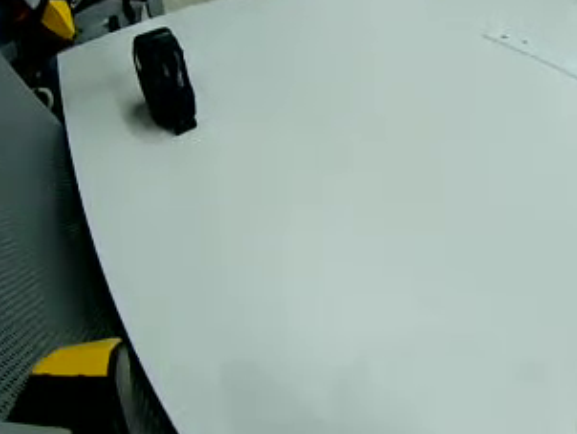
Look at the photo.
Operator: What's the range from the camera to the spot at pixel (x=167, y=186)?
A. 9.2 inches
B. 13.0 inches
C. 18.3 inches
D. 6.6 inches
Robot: B. 13.0 inches
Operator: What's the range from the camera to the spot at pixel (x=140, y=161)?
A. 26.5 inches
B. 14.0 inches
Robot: B. 14.0 inches
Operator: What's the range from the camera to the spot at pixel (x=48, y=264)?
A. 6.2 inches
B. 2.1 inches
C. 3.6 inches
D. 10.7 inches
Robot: D. 10.7 inches
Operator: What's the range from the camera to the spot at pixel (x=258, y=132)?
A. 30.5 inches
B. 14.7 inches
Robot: B. 14.7 inches
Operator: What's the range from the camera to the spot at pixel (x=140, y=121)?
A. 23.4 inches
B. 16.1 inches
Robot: B. 16.1 inches
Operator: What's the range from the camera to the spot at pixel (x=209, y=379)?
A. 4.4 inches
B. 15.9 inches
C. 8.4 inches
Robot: C. 8.4 inches
